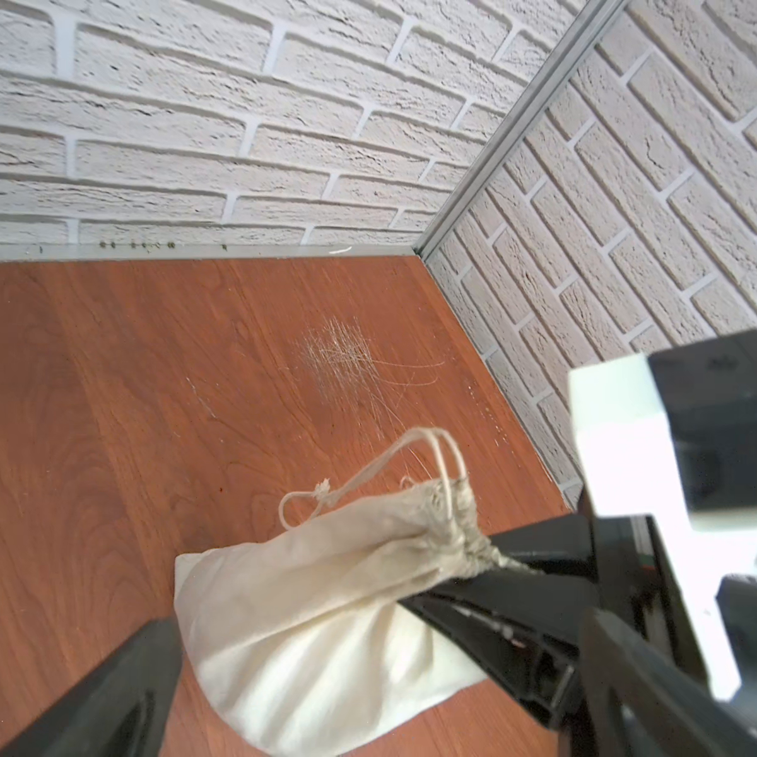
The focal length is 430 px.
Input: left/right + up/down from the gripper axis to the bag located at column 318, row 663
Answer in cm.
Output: left by 2.9 centimetres and down by 10.1 centimetres
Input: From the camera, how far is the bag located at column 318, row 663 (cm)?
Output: 19.2 centimetres
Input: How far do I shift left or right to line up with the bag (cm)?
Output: left by 2.9 centimetres
